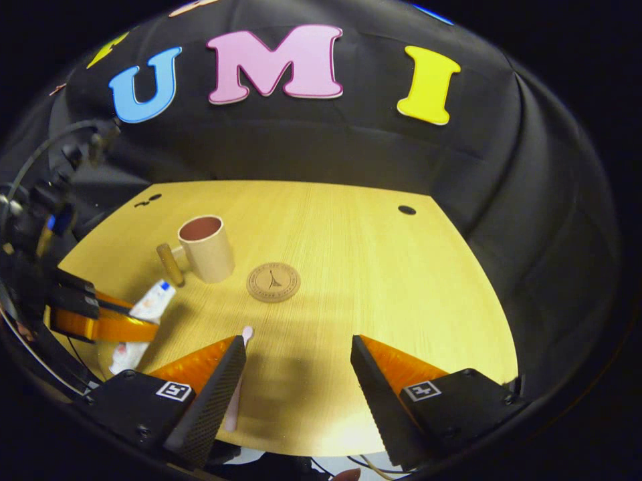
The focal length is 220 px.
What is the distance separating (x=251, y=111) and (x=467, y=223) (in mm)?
807

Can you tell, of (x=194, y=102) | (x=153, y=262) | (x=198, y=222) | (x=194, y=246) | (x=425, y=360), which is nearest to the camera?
(x=425, y=360)

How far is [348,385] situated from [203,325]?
223mm

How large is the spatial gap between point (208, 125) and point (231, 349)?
0.68 metres

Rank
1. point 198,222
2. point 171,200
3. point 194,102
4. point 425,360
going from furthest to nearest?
point 171,200 → point 194,102 → point 198,222 → point 425,360

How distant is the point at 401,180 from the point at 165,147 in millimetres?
809

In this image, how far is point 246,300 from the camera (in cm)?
30.7

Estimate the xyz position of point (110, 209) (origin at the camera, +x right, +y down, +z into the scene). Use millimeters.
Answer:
(-884, -165, 575)

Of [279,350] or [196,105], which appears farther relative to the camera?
[196,105]

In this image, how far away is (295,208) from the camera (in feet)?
1.80

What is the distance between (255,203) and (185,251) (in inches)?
12.58

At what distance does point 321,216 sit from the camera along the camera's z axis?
1.712ft

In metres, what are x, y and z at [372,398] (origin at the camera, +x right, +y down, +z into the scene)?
(0.031, 0.093, 0.082)

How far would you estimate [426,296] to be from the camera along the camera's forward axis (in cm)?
31.5

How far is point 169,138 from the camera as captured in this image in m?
0.51

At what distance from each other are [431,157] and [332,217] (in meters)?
0.40

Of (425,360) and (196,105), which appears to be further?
(196,105)

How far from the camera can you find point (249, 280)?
1.111ft

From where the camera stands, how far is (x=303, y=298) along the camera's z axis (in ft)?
1.03

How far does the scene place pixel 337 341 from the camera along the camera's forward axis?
0.835 feet

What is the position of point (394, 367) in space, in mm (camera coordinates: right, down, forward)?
(44, 78, 96)

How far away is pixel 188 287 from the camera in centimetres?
31.7
